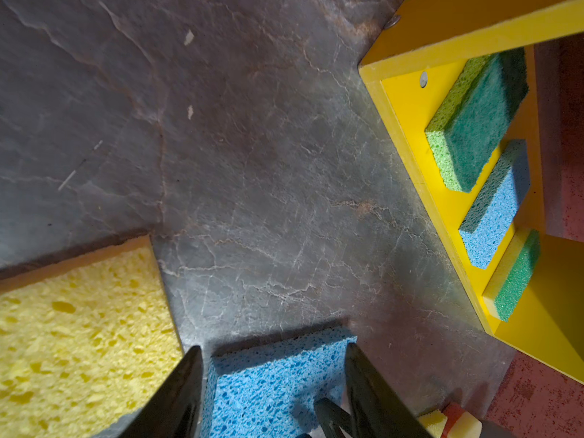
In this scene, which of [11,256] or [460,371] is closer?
[11,256]

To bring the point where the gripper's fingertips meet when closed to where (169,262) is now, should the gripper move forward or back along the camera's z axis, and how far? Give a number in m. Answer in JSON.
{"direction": "forward", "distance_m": 0.030}

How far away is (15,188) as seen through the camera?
0.09 meters

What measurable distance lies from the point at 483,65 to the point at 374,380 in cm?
23.3

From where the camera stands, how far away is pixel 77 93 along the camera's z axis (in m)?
0.09

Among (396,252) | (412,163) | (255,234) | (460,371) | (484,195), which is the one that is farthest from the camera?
(460,371)

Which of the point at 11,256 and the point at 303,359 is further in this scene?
the point at 303,359

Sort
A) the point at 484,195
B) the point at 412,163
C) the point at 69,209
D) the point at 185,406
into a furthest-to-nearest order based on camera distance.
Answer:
the point at 484,195 > the point at 412,163 > the point at 69,209 > the point at 185,406

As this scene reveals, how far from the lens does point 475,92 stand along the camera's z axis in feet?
0.64

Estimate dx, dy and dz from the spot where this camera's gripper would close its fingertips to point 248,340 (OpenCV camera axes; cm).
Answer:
(-2.2, 2.6, 7.1)

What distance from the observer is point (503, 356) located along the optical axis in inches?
22.82

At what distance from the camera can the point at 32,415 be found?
9.2cm

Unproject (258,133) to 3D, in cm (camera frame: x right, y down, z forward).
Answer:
(-1.9, -4.4, 13.6)

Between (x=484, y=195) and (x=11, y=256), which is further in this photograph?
(x=484, y=195)

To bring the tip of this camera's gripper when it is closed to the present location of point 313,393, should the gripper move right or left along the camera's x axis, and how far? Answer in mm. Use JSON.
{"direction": "right", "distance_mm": 24}

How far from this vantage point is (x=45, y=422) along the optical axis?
0.10 meters

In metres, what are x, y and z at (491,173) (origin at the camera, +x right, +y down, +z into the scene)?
(0.217, -0.047, 0.288)

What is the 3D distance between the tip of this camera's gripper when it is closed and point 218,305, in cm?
6.4

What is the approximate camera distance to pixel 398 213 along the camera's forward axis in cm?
23.0

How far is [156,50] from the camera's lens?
10.1 cm

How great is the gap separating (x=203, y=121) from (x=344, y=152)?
0.10m

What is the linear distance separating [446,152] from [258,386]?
0.21m

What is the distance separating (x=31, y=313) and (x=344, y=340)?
19.0 cm

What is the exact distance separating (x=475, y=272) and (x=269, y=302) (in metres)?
0.30

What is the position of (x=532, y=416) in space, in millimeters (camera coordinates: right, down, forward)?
(553, 428, 617)

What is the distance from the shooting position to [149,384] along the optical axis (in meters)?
0.12

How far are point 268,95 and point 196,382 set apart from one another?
0.13 m
